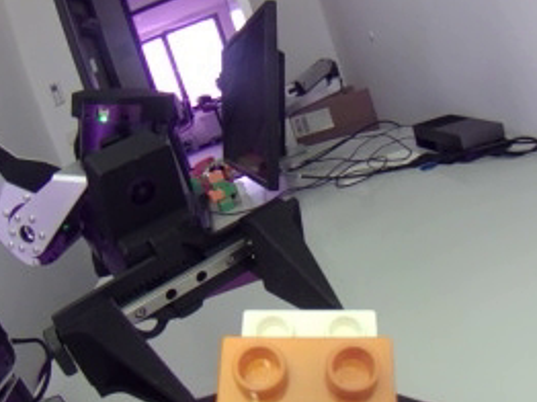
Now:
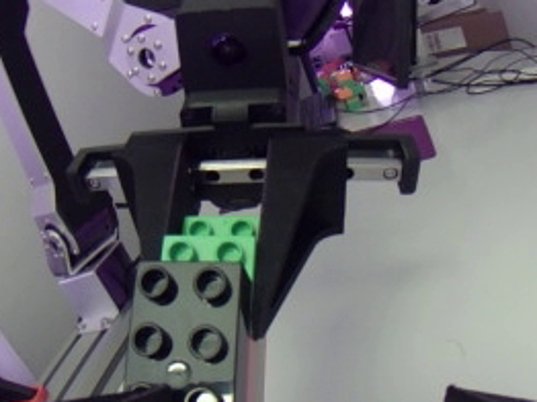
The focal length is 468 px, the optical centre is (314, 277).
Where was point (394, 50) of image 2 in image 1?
[263, 143]
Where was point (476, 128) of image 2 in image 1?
[353, 222]
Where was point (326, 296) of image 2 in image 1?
out of view
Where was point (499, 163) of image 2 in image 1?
[372, 263]
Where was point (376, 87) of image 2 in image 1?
[247, 184]
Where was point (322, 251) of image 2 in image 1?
hidden
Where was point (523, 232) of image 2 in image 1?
[401, 337]
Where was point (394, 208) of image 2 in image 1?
hidden
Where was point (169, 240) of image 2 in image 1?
moved
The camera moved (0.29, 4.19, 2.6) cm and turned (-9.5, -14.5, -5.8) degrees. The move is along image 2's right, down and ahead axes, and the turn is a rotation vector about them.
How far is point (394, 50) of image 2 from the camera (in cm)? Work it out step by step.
Match in image 1: (263, 143)
Lens distortion: too large to triangulate
Depth ≈ 83.6 cm
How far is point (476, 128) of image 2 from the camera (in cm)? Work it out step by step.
Match in image 1: (353, 222)
Lens distortion: too large to triangulate
Depth ≈ 69.5 cm
